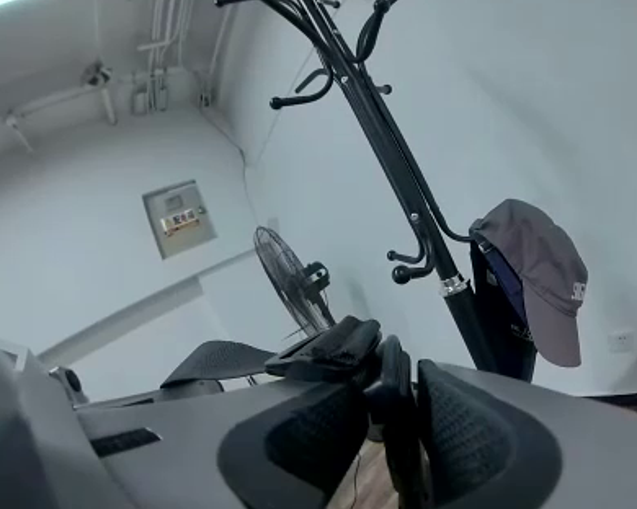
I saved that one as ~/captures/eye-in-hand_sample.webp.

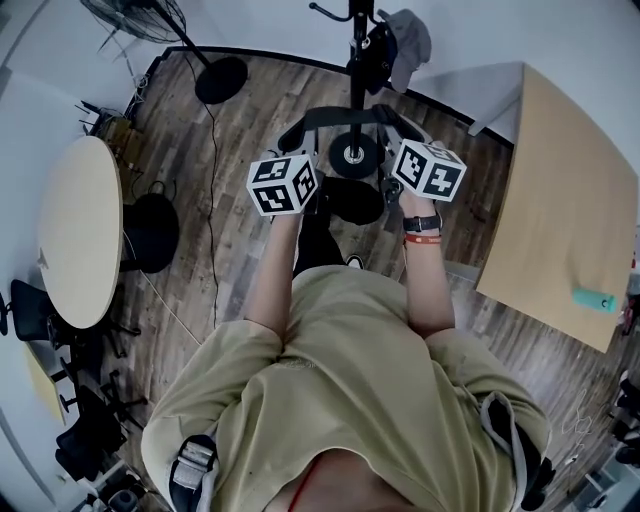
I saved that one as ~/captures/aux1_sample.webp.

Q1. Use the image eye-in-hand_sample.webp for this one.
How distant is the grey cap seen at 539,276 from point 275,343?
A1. 2.37m

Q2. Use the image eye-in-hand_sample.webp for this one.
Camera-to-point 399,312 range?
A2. 1.48m

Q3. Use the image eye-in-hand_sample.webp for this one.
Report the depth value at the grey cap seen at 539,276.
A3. 0.27m

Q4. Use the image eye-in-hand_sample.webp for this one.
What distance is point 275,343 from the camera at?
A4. 2.36m

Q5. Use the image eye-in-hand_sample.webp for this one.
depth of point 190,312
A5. 2.13m

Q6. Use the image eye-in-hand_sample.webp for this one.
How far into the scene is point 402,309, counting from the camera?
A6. 1.44m

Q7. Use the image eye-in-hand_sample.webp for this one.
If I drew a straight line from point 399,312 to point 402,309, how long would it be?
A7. 0.05m

